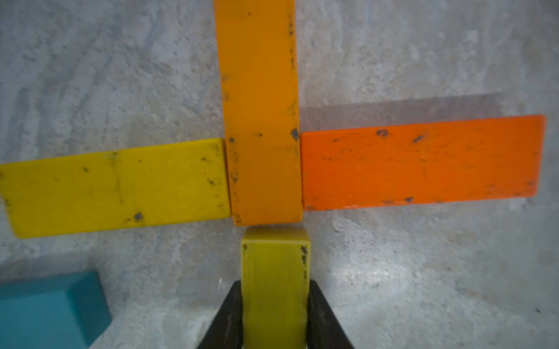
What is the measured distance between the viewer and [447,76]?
81mm

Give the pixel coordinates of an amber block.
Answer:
[260,106]

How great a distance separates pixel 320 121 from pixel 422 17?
0.178ft

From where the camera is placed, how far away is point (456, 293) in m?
0.095

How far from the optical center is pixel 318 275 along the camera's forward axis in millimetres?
95

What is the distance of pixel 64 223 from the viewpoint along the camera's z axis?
0.254 feet

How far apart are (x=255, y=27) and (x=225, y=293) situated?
0.108 meters

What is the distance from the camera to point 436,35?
7.9 centimetres

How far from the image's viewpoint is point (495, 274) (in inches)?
3.69

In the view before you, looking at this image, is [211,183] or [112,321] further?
[112,321]

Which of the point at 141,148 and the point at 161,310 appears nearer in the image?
the point at 141,148

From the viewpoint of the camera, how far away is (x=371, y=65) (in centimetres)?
8.1

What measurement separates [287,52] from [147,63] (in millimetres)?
60

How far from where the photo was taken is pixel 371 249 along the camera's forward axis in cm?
9.3

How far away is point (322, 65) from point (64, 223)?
0.120 meters

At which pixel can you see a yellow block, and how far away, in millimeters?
(274, 257), 77 millimeters

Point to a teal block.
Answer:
(45, 307)

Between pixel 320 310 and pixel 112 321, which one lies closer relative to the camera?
pixel 320 310

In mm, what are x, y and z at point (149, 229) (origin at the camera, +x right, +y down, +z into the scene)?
(-60, 24, 93)

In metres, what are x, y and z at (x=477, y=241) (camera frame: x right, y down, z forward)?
(0.095, 0.028, 0.091)

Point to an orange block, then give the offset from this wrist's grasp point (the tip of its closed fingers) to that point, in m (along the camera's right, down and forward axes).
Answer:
(419, 163), offset (0.053, -0.055, -0.023)
